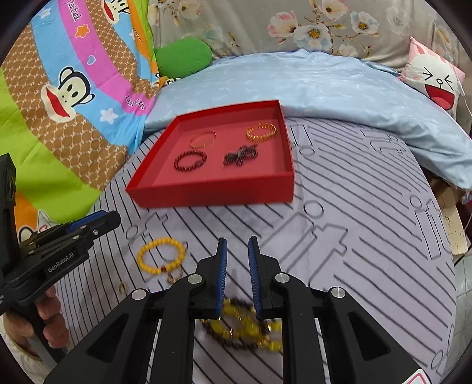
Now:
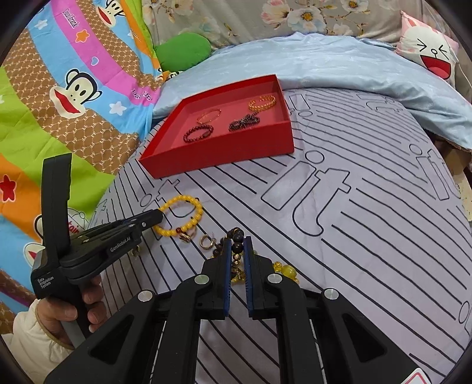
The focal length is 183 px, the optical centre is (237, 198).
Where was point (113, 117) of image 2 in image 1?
[103, 125]
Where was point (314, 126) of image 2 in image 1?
[315, 169]
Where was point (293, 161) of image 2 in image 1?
[291, 212]
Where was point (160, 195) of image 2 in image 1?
[147, 229]
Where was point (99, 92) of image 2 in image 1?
[91, 95]
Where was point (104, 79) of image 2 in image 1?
[99, 81]
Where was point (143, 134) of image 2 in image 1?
[132, 148]
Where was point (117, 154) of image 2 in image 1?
[104, 167]
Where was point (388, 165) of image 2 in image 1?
[387, 221]
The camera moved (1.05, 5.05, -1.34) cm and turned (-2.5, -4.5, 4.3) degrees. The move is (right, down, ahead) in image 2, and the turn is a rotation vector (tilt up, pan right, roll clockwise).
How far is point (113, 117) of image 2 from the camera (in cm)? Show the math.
Match in image 1: (103, 125)
Lens distortion: too large to triangulate
Estimated depth ≈ 43.4 cm
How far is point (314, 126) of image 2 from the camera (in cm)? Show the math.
Match in image 1: (315, 169)
Lens distortion: too large to triangulate
Estimated depth ≈ 25.8 cm
